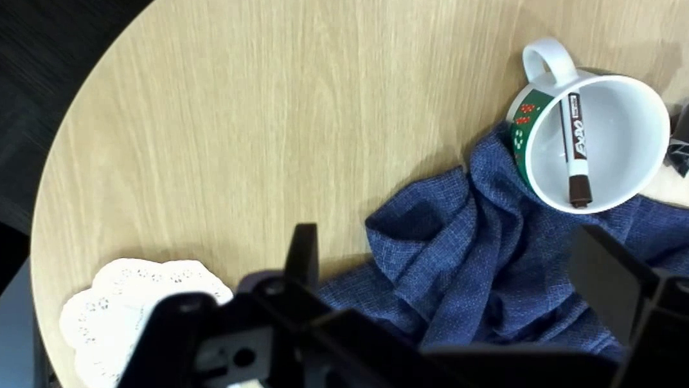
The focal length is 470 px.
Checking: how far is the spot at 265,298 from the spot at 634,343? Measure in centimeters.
approximately 8 centimeters
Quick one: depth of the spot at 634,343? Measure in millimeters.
approximately 88 millimeters
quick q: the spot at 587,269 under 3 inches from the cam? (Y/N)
N
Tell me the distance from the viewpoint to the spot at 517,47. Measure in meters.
approximately 0.43 meters
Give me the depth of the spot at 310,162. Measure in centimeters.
approximately 47 centimeters
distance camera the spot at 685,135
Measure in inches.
approximately 17 inches
